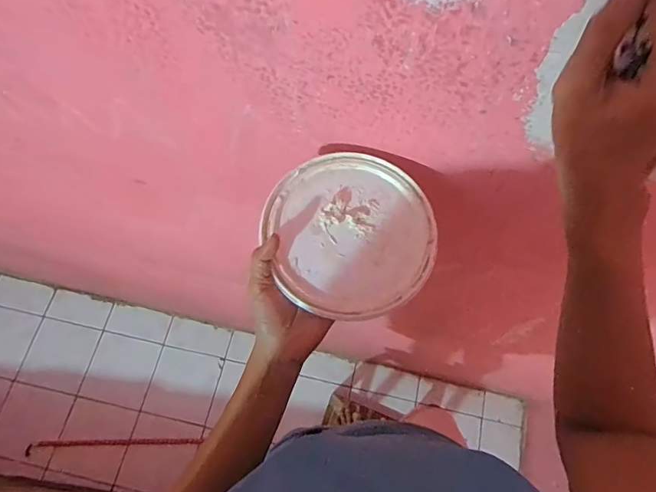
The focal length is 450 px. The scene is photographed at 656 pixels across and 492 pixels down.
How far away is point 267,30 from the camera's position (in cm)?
37.9

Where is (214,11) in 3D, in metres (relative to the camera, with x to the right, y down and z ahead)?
(-0.094, -0.196, 0.377)

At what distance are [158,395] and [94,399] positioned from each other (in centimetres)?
28.4

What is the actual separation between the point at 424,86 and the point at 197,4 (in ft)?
0.668

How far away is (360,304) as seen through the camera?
44.4 centimetres

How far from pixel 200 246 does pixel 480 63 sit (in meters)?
1.656

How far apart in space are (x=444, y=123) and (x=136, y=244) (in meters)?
1.592

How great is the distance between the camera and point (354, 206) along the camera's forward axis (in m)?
0.483

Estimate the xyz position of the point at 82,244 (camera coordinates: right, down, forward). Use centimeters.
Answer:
(-93.1, -0.8, 174.9)

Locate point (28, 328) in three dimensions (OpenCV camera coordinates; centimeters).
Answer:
(-148.1, 40.8, 230.1)

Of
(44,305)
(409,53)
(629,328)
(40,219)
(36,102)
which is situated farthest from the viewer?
(44,305)

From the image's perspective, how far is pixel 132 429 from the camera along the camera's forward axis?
2.169m

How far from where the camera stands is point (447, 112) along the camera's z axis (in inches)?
16.31

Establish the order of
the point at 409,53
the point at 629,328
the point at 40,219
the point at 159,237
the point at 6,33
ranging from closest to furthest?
the point at 629,328 < the point at 409,53 < the point at 6,33 < the point at 40,219 < the point at 159,237

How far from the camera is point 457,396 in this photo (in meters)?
2.150

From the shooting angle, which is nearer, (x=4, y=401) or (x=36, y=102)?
(x=36, y=102)

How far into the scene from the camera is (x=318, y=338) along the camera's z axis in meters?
0.448

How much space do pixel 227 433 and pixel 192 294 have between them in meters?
1.640

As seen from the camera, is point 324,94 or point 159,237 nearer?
point 324,94

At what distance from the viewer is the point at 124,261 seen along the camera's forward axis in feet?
6.087

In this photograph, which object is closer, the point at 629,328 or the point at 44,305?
the point at 629,328

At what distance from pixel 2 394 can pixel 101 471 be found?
59.6 centimetres

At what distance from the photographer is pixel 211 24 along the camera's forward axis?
392 millimetres
